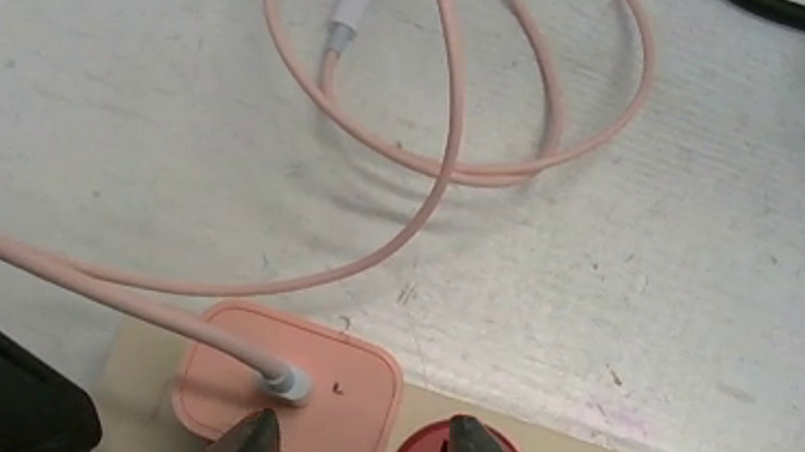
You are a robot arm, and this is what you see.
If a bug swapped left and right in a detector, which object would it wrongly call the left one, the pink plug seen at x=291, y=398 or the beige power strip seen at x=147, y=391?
the pink plug
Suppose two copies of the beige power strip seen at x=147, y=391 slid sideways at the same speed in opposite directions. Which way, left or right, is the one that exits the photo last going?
right
